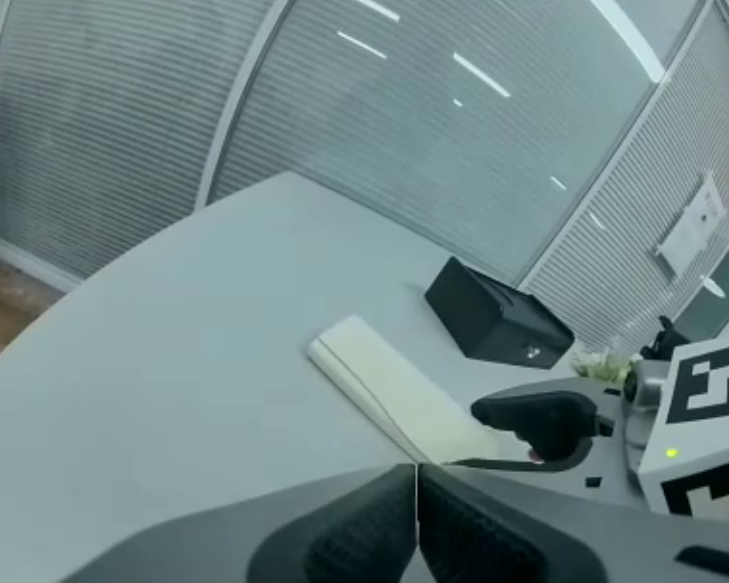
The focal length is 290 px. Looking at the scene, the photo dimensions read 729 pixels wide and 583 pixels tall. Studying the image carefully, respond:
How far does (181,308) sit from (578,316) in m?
1.470

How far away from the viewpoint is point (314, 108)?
76.9 cm

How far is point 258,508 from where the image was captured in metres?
0.062

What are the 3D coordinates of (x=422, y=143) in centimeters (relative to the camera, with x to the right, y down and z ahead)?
(15.9, -44.6, 82.2)

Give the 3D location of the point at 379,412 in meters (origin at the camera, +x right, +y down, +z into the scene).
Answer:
(0.010, 0.090, 0.205)

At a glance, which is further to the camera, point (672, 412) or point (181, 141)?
point (181, 141)

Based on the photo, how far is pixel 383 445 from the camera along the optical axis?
19.2cm

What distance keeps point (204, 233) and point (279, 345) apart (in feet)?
0.608

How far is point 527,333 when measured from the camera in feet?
1.213

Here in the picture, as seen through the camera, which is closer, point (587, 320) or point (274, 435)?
point (274, 435)

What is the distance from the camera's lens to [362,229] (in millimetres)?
636

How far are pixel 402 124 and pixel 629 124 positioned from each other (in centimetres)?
87.7

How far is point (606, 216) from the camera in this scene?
3.037ft

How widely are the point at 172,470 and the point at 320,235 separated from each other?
412mm

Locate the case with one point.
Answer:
[389,385]

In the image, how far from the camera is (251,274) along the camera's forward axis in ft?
1.004

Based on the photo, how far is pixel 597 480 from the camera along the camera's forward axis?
0.309 ft

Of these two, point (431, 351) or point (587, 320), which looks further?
point (587, 320)
